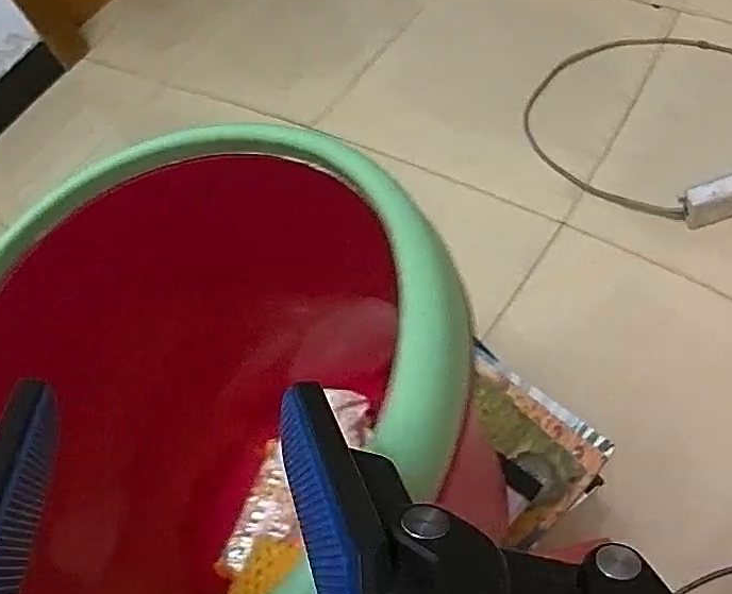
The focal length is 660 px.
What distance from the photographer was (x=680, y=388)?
0.664 meters

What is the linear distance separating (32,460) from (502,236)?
0.812m

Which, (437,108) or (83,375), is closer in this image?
(83,375)

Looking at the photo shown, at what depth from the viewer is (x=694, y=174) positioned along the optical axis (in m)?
0.802

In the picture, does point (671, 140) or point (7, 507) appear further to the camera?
point (671, 140)

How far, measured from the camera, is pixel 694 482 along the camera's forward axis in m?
0.602

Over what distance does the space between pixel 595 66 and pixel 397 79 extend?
35.8 cm

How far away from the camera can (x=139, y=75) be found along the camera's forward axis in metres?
1.487

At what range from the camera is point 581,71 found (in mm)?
982

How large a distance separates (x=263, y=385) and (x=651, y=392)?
46.8cm

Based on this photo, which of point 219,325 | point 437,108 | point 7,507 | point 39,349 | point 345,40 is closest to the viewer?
point 7,507

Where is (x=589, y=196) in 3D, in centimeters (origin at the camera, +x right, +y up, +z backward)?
(30.8, 12.5, -84.8)

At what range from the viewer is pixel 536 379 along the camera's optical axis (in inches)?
28.78

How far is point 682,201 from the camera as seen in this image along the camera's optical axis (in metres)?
0.748

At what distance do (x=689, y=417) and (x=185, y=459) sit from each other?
526 millimetres

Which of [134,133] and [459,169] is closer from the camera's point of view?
[459,169]

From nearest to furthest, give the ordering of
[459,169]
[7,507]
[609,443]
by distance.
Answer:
[7,507]
[609,443]
[459,169]

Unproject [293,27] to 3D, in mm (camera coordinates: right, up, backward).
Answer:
(-141, 590, -1356)

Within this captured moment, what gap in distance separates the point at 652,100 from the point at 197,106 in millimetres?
901

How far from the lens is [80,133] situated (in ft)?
4.682

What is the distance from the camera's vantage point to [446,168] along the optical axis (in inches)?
38.09

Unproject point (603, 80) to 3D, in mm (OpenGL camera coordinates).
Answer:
(391, 319, -952)

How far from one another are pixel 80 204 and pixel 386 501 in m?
0.249
